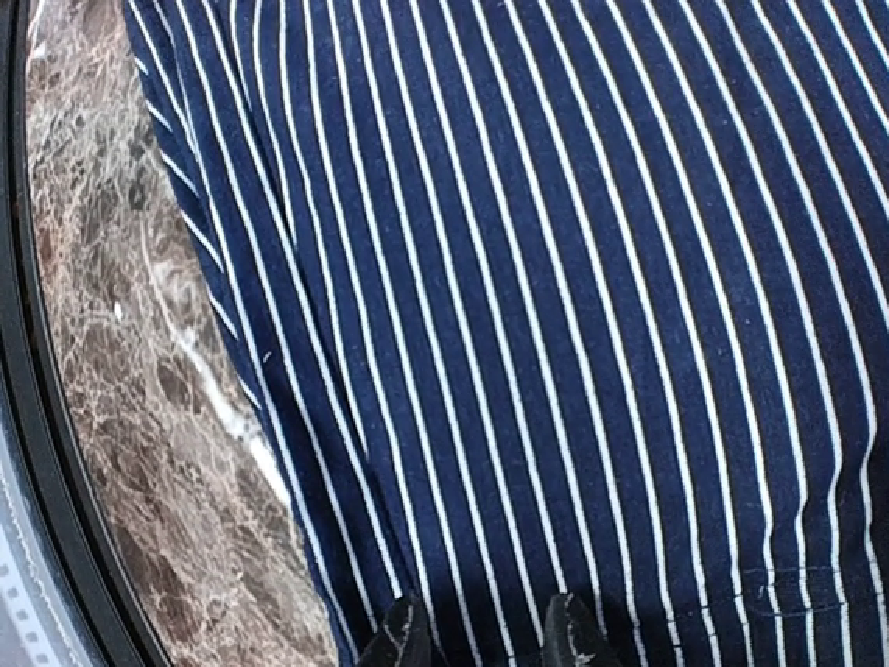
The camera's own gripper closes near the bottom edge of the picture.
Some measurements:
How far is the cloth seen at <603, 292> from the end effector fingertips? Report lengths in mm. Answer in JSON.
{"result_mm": 69}
